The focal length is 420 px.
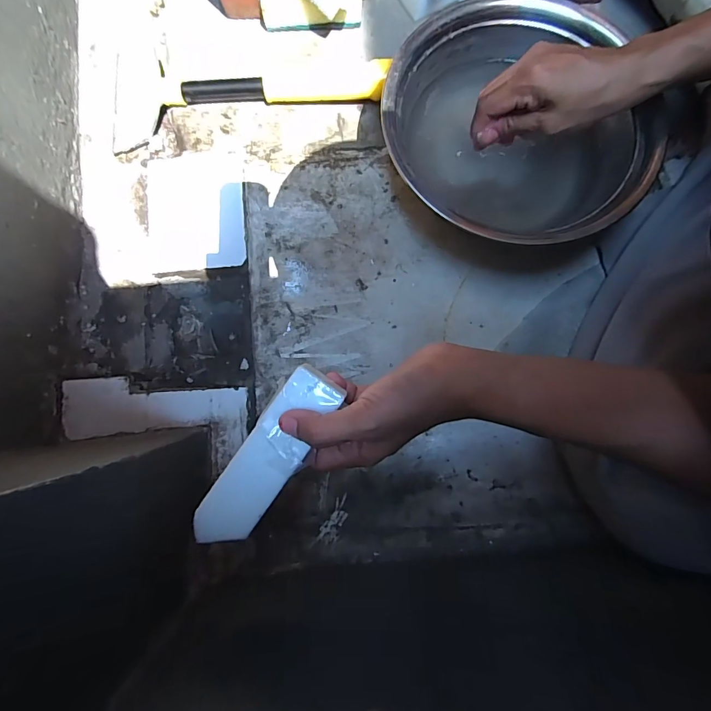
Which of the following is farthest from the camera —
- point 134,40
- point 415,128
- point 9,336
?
point 134,40

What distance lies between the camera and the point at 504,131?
1.150 ft

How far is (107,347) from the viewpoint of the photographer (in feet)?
1.334

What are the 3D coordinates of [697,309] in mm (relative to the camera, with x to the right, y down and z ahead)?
(241, -34, 298)

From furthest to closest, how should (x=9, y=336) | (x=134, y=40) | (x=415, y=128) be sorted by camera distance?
(x=134, y=40) → (x=415, y=128) → (x=9, y=336)

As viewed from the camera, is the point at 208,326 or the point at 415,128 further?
the point at 208,326

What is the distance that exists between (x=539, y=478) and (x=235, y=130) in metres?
0.443

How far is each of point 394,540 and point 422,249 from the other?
26.5cm

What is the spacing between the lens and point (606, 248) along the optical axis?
1.302 feet

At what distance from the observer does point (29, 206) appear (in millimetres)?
353

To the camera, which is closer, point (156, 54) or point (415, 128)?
point (415, 128)

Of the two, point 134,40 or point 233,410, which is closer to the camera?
point 233,410

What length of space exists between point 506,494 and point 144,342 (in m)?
0.370

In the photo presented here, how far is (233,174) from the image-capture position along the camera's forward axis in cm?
40.3

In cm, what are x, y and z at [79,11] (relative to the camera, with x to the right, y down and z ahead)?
(-30.2, -37.7, 42.5)

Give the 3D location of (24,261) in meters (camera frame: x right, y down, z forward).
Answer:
(-0.280, -0.080, 0.343)

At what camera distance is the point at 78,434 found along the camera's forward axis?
37.1 centimetres

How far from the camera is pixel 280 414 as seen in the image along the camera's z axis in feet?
0.870

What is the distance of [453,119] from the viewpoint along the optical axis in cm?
40.7

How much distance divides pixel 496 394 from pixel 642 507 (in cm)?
13.4

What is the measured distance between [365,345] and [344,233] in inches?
4.44

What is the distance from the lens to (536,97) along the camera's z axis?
311 mm

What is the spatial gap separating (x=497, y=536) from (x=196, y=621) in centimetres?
24.4
